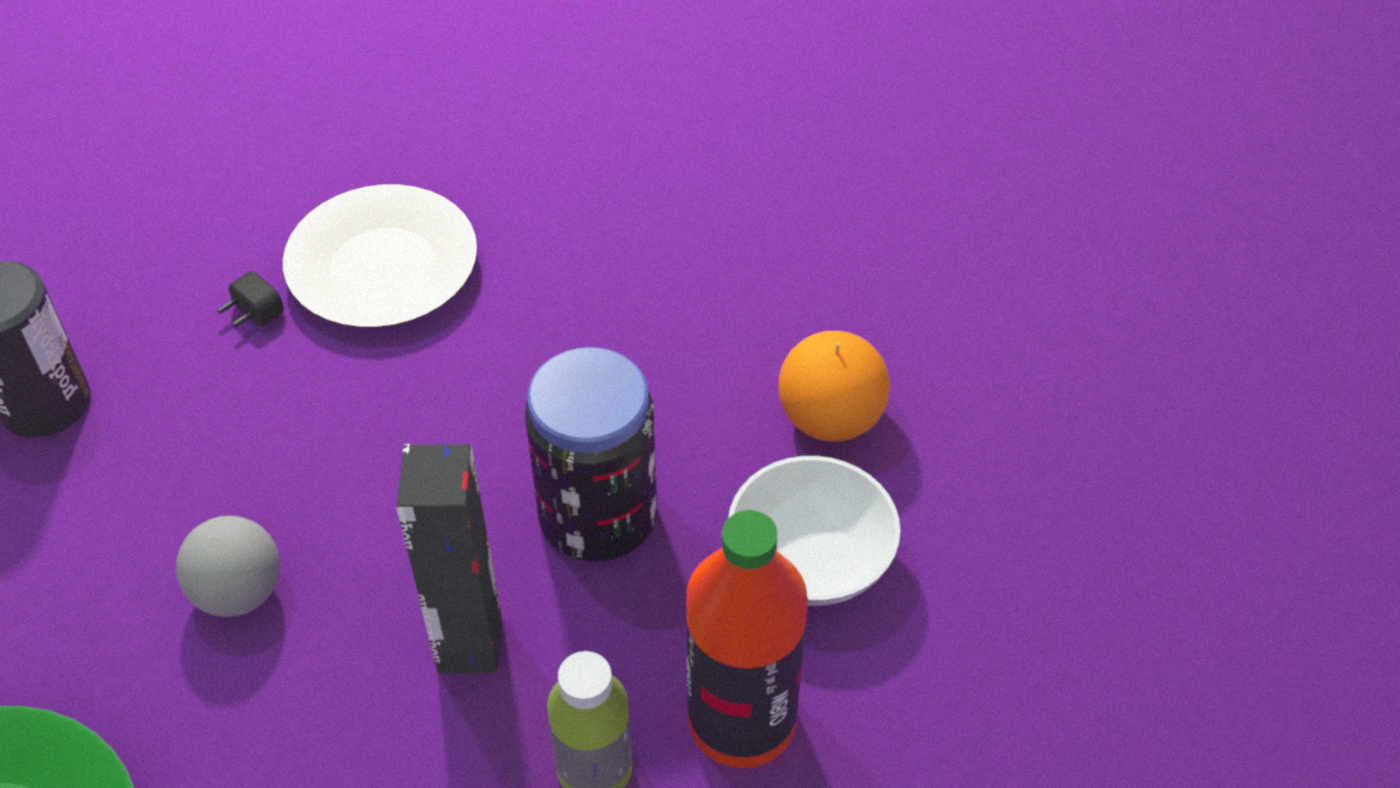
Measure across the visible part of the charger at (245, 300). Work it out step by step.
True span ~ 4.1 cm
Endpoints: (229, 284), (267, 322)
Span in the image = sqrt((267 - 229)**2 + (322 - 284)**2) = 54 px
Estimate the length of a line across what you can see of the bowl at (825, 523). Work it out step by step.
True span ~ 10.6 cm
Endpoints: (772, 464), (876, 580)
Span in the image = sqrt((876 - 772)**2 + (580 - 464)**2) = 156 px
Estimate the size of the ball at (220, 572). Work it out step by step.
True span ~ 6.4 cm
Endpoints: (191, 602), (263, 530)
Span in the image = sqrt((263 - 191)**2 + (602 - 530)**2) = 102 px
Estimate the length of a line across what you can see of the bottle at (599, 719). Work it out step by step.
True span ~ 4.6 cm
Endpoints: (549, 723), (628, 717)
Span in the image = sqrt((628 - 549)**2 + (723 - 717)**2) = 79 px
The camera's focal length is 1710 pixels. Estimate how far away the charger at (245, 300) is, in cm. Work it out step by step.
Distance = focal length * true span / span in the image = 1710 * 4.1 / 54 = 129.8 cm
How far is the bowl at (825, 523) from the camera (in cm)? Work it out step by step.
Distance = focal length * true span / span in the image = 1710 * 10.6 / 156 = 116.2 cm
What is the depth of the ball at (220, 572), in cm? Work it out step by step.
Distance = focal length * true span / span in the image = 1710 * 6.4 / 102 = 107.3 cm
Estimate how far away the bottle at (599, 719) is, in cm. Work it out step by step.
Distance = focal length * true span / span in the image = 1710 * 4.6 / 79 = 99.6 cm
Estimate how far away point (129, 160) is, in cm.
139.8
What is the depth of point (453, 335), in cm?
128.2
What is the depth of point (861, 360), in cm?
117.7
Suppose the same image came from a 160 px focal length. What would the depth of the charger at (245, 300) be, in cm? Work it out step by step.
Distance = focal length * true span / span in the image = 160 * 4.1 / 54 = 12.1 cm
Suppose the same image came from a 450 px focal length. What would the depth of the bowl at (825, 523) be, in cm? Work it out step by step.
Distance = focal length * true span / span in the image = 450 * 10.6 / 156 = 30.6 cm
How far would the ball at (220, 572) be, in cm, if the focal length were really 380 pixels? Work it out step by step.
Distance = focal length * true span / span in the image = 380 * 6.4 / 102 = 23.8 cm
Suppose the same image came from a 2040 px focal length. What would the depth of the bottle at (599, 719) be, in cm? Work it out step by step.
Distance = focal length * true span / span in the image = 2040 * 4.6 / 79 = 118.8 cm
